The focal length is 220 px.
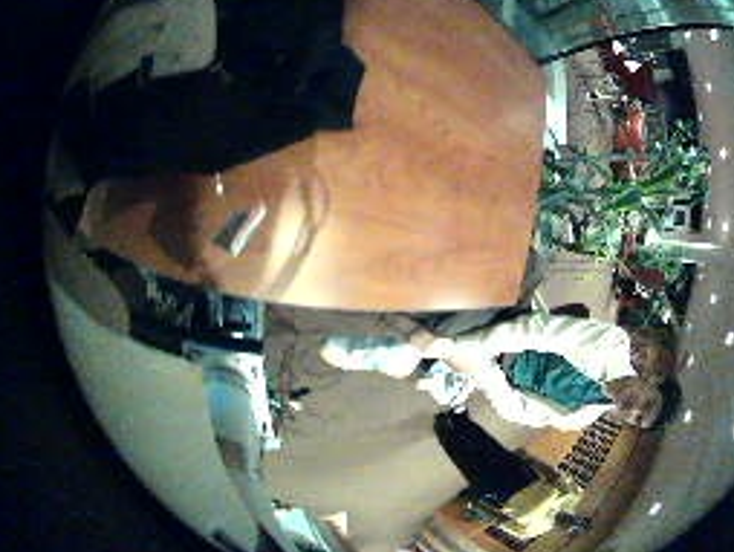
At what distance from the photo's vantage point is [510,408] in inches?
26.17

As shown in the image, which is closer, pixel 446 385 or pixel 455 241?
pixel 455 241

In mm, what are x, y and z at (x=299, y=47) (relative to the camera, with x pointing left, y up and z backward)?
(92, 218, -146)

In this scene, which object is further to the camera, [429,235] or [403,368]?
[403,368]

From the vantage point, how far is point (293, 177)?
223 millimetres

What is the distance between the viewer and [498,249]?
348 mm

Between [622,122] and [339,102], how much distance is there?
5541 millimetres

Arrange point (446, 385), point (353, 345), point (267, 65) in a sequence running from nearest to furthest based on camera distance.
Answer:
point (267, 65) < point (353, 345) < point (446, 385)

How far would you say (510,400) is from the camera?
67.0 centimetres

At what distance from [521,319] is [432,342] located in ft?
0.985

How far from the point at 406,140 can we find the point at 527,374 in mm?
879

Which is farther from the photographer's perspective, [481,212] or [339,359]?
[339,359]

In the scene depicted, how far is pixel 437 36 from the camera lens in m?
0.191

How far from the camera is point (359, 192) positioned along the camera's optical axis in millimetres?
248

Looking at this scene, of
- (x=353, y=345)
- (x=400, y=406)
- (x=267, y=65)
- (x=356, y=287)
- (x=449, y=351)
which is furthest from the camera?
(x=400, y=406)

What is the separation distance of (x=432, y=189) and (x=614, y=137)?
17.553 ft

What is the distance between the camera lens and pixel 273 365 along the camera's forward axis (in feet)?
3.572

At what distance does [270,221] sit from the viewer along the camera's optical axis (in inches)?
9.10

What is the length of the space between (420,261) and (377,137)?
0.178 metres

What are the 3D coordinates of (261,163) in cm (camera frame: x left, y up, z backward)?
(12.0, 11.0, -20.9)

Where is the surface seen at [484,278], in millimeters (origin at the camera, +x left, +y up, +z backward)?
(-205, -13, -354)

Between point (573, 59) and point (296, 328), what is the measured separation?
4.509 metres

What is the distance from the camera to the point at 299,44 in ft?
0.468
